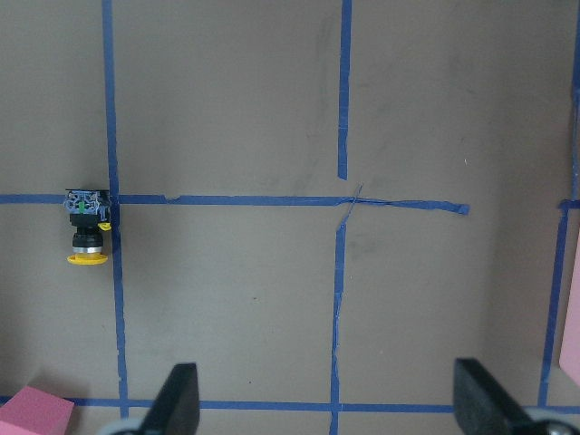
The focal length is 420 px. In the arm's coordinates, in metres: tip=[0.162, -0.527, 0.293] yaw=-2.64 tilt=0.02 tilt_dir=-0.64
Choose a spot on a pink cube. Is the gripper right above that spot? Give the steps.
Pink cube: at (33, 412)
Where the gripper would land: (308, 249)
Gap right in the image ≈ -0.297 m
Gap up in the image ≈ -0.167 m
Image right, in the arm's axes = (cos(yaw), sin(yaw)) = (cos(-2.64), sin(-2.64)) = (-0.877, -0.481)
Image up, in the arm's axes = (-sin(yaw), cos(yaw)) = (0.481, -0.877)
Move = gap right × image right + gap up × image up = -0.297 × (-0.877, -0.481) + (-0.167) × (0.481, -0.877) = (0.180, 0.289) m
New position = tip + move = (0.162, -0.527) + (0.180, 0.289) = (0.342, -0.238) m
Length of the move = √(0.180² + 0.289²) = 0.340 m
Lined up (within 0.02 m)? 0.340 ≥ 0.02, so no
